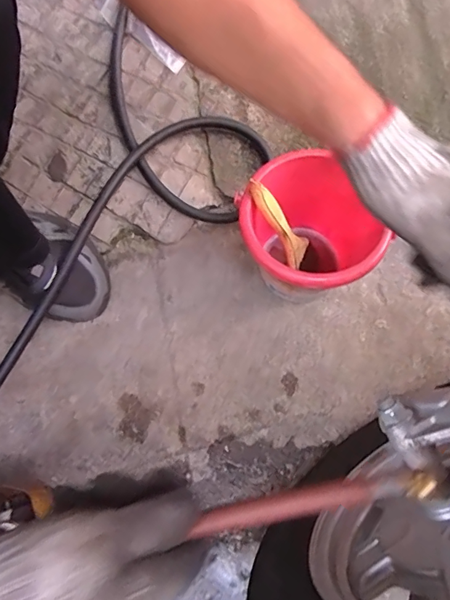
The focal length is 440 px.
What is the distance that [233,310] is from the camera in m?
0.543

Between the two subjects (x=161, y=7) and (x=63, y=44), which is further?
(x=63, y=44)

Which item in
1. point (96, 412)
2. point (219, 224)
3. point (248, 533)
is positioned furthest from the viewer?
point (219, 224)

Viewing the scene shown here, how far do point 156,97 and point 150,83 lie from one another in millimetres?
23

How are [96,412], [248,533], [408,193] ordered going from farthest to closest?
[96,412] → [248,533] → [408,193]

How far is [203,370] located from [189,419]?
2.28 inches

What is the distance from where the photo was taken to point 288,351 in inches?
20.57

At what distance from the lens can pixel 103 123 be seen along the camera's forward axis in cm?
57.1

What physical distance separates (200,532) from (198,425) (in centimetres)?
27.2

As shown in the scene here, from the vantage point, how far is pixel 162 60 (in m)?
0.584

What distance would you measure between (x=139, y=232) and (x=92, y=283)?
0.322 ft

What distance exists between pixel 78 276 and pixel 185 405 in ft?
0.646

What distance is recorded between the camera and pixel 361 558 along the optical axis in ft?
1.035

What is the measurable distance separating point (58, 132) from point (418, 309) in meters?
0.512

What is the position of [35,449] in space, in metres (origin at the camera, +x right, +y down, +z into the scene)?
(-0.216, 0.171, 0.498)

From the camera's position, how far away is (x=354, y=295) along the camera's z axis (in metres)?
0.543

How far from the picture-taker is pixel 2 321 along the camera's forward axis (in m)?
0.549

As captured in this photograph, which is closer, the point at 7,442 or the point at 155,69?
the point at 7,442

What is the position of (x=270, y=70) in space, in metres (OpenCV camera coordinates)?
(0.031, -0.159, 0.302)

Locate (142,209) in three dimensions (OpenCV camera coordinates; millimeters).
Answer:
(-107, -119, 569)

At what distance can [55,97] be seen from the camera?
574 millimetres

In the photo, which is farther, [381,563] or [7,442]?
[7,442]

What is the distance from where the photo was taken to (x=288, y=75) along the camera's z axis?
297 mm
